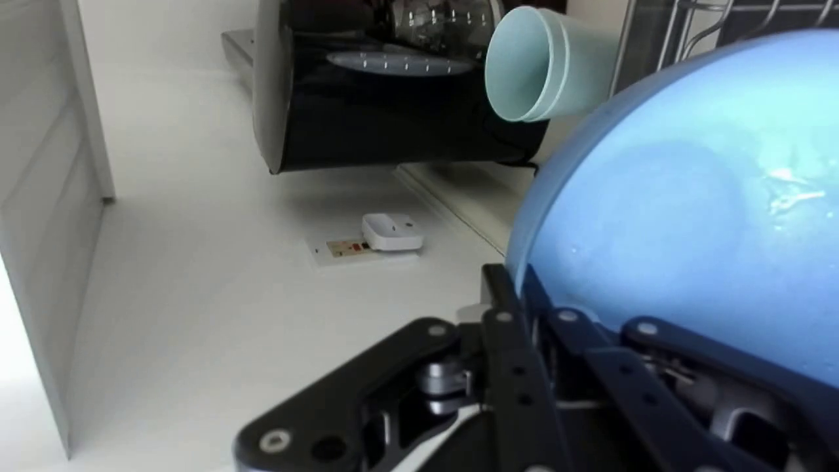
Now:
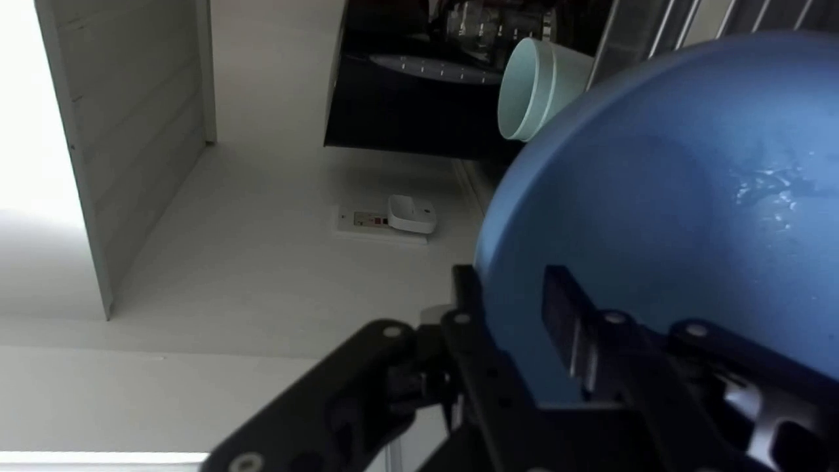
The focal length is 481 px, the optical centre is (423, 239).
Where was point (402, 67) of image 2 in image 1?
[364, 65]
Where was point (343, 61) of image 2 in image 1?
[295, 65]
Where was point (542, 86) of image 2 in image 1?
[558, 52]
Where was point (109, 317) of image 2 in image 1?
[70, 454]
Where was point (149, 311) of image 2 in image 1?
[127, 430]
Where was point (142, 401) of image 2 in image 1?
out of view
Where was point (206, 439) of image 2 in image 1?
out of view
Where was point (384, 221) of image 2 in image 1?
[364, 246]
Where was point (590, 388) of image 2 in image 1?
on the gripper
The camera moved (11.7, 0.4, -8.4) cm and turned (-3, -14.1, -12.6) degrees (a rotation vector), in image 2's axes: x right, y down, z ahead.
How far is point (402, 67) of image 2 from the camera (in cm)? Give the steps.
Same point in image 1: (364, 65)
Lens distortion: small
Corrected for the turn = (364, 65) rotated by (3, 14.1, 12.6) degrees = (526, 38)
Shift in x = 526 - 402 = 124 px
Pixels from centre = 526 - 423 = 103 px
Depth = (focal length × move right - pixels from centre × move ahead) / shift = (481 × 11.7 - 103 × (-8.4)) / 124 = (5627.7 - (-865.2)) / 124 = 6492.9 / 124 = 52.4 cm
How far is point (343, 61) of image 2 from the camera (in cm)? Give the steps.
Same point in image 1: (295, 65)
Lens distortion: small
Corrected for the turn = (295, 65) rotated by (3, 14.1, 12.6) degrees = (457, 30)
Shift in x = 457 - 343 = 114 px
Pixels from centre = 457 - 423 = 34 px
Depth = (focal length × move right - pixels from centre × move ahead) / shift = (481 × 11.7 - 34 × (-8.4)) / 114 = (5627.7 - (-285.6)) / 114 = 5913.3 / 114 = 51.9 cm
